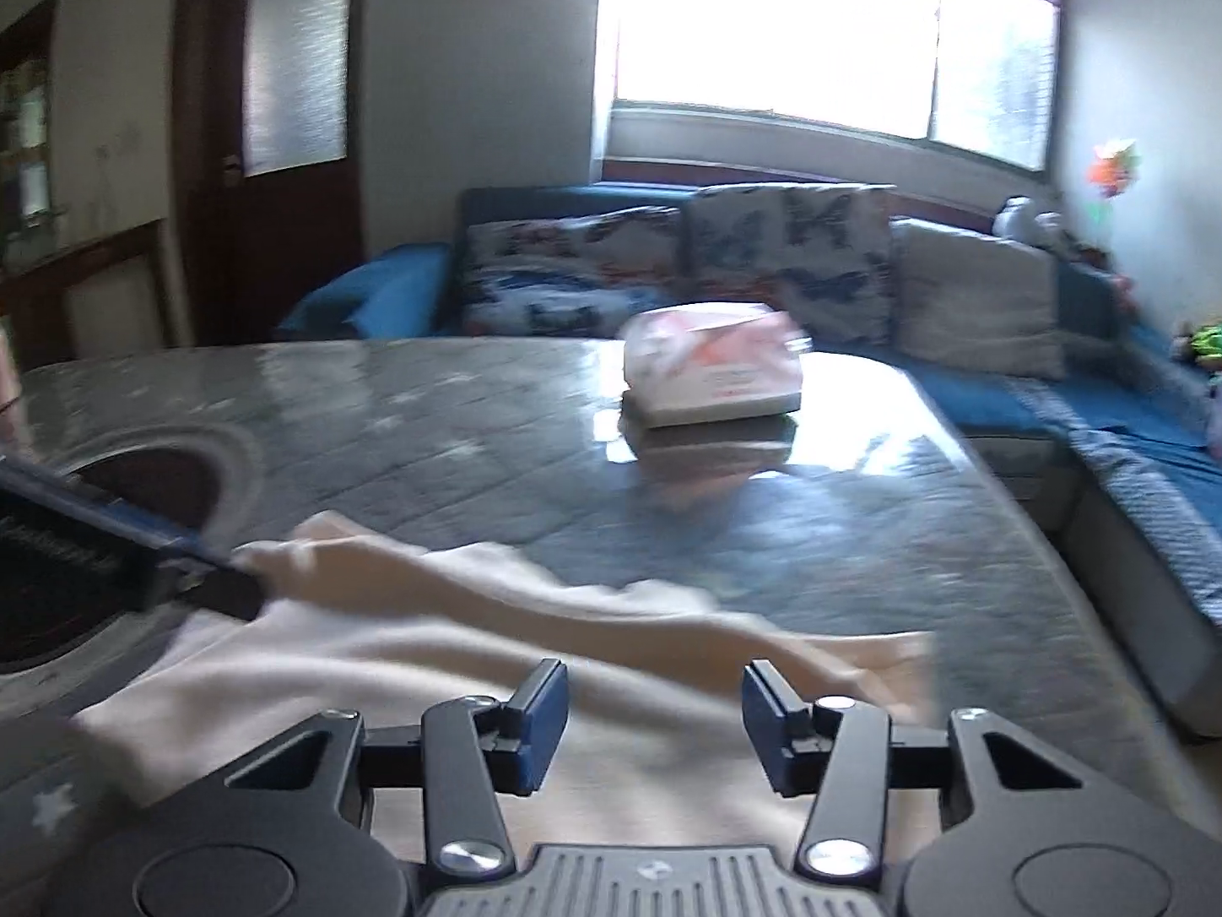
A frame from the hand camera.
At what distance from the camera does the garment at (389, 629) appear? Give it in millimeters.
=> Roughly 208 mm
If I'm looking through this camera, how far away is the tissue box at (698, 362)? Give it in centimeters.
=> Roughly 39.7 cm
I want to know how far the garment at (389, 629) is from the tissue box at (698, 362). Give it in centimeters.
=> Roughly 26.6 cm
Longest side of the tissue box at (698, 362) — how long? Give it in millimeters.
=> Roughly 123 mm
